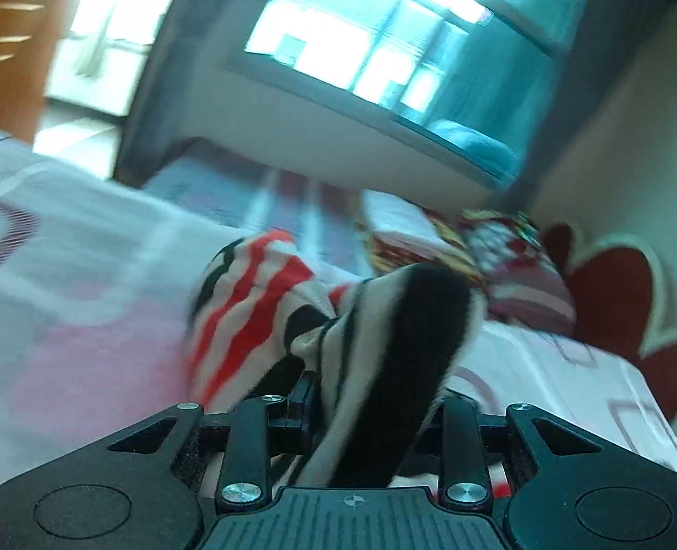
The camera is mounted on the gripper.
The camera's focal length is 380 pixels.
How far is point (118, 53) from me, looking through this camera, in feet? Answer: About 8.3 ft.
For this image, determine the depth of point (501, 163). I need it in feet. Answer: About 7.2 ft.
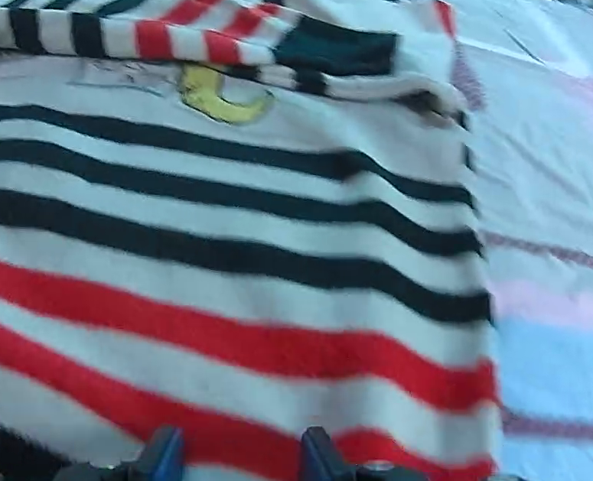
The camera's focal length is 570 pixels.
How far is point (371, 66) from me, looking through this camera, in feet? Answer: About 1.1 ft.
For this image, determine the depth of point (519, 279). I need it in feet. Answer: About 0.8 ft.
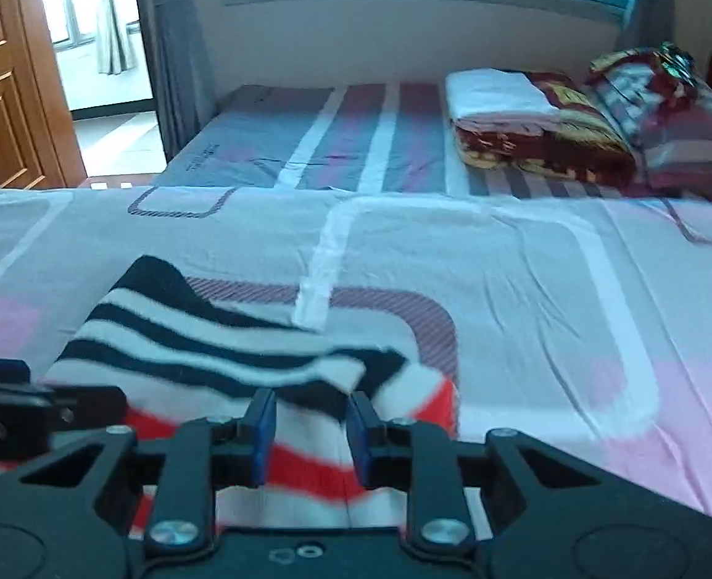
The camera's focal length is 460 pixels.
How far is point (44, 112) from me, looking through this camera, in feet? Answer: About 6.1 ft.
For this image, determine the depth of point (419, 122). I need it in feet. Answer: About 4.5 ft.
